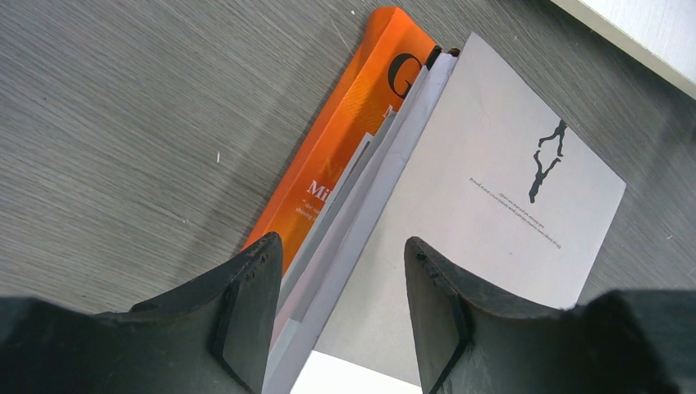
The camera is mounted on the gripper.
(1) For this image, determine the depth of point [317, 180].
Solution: 24 centimeters
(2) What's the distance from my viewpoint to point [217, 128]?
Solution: 24 centimeters
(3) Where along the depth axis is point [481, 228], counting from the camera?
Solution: 20 centimeters
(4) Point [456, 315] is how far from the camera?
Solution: 8 centimeters
